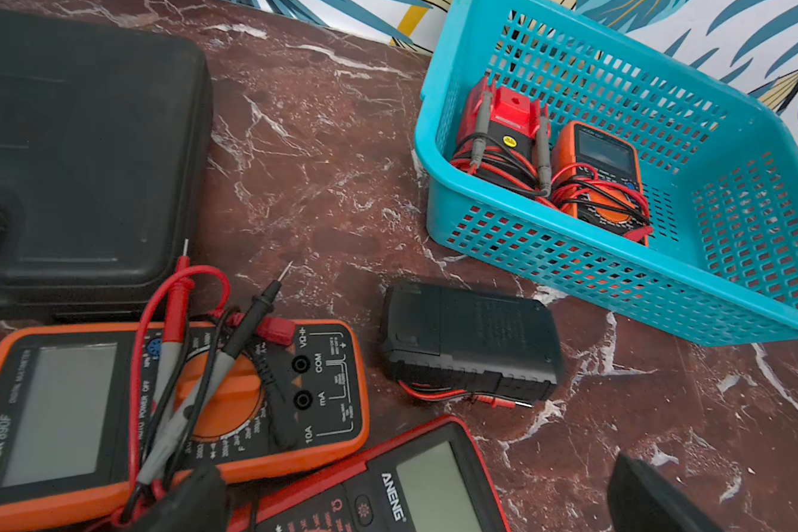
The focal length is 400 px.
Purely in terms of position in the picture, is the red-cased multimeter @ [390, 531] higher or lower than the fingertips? In the picture, the red-cased multimeter @ [390, 531] appears lower than the fingertips.
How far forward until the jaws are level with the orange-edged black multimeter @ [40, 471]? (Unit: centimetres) Around 4.7 centimetres forward.
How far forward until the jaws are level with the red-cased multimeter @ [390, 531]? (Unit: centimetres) Around 5.8 centimetres forward.
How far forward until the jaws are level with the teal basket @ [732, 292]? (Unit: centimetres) Around 15.3 centimetres forward.
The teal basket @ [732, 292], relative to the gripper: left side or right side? Looks like right.
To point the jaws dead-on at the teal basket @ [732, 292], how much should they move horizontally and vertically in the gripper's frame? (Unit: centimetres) Aligning the claw with the teal basket @ [732, 292] in the gripper's frame takes 19.8 centimetres to the right and 4.9 centimetres down.
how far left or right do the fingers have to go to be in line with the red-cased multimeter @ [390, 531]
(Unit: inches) Just about 0.6 inches to the left.
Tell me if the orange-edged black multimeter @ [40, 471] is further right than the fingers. Nope
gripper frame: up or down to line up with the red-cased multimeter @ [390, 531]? For pointing at the red-cased multimeter @ [390, 531], the required vertical shift in the tool frame is down.
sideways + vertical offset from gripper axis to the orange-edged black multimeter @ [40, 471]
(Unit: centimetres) Move 15.8 centimetres to the left and 6.4 centimetres down.
